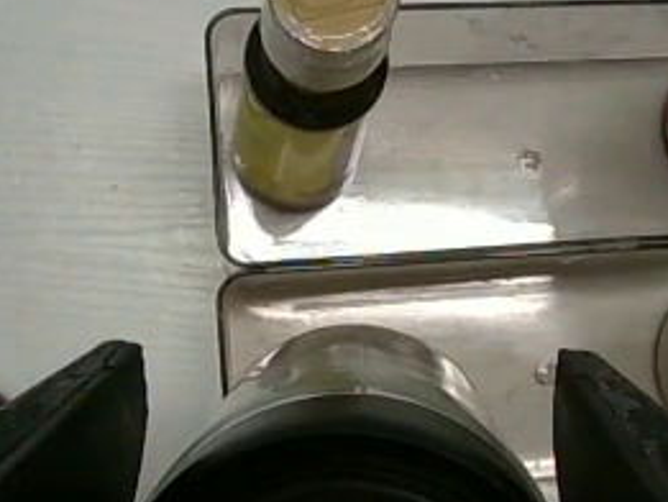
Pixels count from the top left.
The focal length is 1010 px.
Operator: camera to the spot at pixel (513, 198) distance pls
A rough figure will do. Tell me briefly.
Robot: About 363 millimeters from the camera.
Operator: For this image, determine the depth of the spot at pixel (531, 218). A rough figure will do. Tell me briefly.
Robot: 363 millimeters.
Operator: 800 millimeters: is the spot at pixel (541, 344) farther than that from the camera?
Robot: no
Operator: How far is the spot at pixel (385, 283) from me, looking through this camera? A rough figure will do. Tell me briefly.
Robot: That's 355 millimeters.
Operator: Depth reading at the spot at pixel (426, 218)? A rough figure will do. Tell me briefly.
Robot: It's roughly 359 millimeters from the lens.
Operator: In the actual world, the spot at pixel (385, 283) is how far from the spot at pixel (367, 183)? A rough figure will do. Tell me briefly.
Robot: Roughly 36 millimeters in a straight line.
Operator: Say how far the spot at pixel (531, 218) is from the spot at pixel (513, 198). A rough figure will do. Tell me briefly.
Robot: My estimate is 10 millimeters.
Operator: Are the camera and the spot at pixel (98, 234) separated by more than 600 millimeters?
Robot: no
